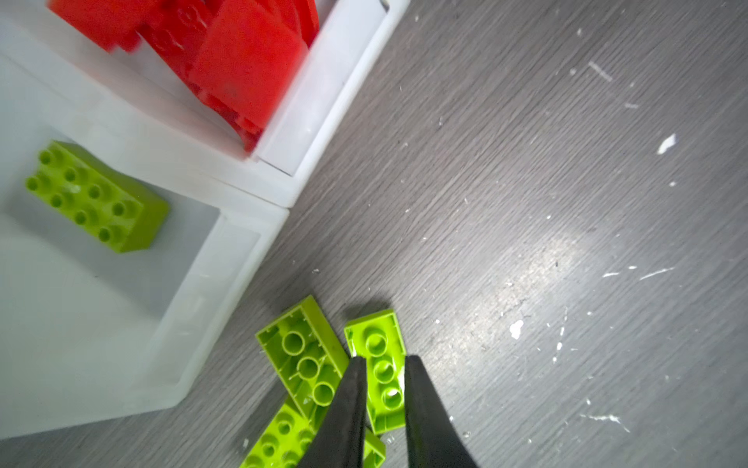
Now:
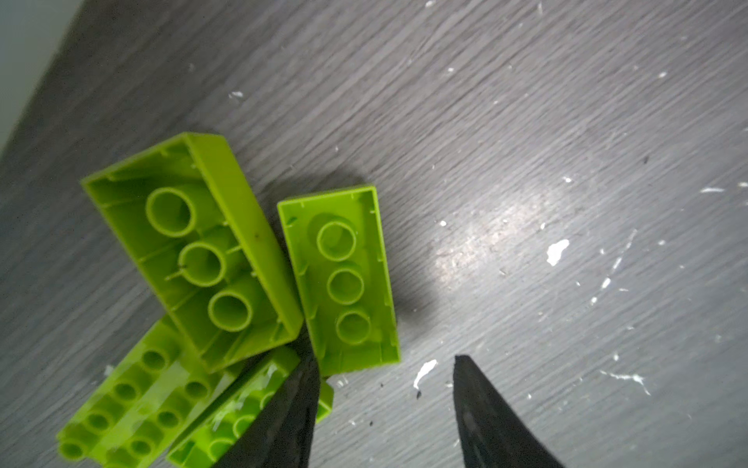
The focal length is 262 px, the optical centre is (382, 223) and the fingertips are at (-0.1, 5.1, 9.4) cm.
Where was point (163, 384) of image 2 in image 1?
[285, 444]
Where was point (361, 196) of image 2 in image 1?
[386, 315]
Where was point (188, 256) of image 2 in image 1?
[301, 364]
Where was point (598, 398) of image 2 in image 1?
[586, 438]
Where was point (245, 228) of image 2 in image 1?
[328, 345]
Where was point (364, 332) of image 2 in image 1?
[398, 400]
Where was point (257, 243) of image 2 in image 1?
[334, 352]
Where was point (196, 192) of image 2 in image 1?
[304, 331]
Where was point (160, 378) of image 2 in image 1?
[284, 440]
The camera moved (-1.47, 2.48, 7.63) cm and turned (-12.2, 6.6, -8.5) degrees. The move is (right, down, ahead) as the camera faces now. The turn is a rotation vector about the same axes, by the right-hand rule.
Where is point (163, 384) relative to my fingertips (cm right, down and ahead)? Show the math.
In image 1: (285, 444)
Lens distortion: small
With the camera's turn undone = (285, 444) rotated by (12.2, -6.6, 8.5) degrees = (239, 354)
Parallax in x = 239 - 163 = 76 px
Pixels from centre = 239 - 382 = -143 px
Depth = (focal length · move right - pixels from centre · move ahead) / parallax = (262 · (-1.47) - (-143) · 7.63) / 76 = (-385.14 - (-1091.09)) / 76 = 705.95 / 76 = 9.3 cm
Right of the camera ≈ -7.8 cm
Down from the camera ≈ 5.4 cm
From the fingertips = (right, down, depth) - fingertips = (-7.8, 5.4, 9.3) - (-0.1, 5.1, 9.4) = (-7.7, 0.3, -0.1) cm
Between the fingers? no
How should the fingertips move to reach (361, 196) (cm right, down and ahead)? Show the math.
In image 1: (386, 315)
Lens distortion: small, but non-square pixels can throw off triangulation
Estimated depth ≈ 8.9 cm
Right of the camera = (x - centre x) · depth / focal length = (361 - 382) · 8.9 / 262 = -0.7 cm
Down from the camera = (y - centre y) · depth / focal length = (196 - 223) · 8.9 / 262 = -0.9 cm
From the fingertips = (right, down, depth) - fingertips = (-0.7, -0.9, 8.9) - (-0.1, 5.1, 9.4) = (-0.6, -6.0, -0.5) cm
Between the fingers? no
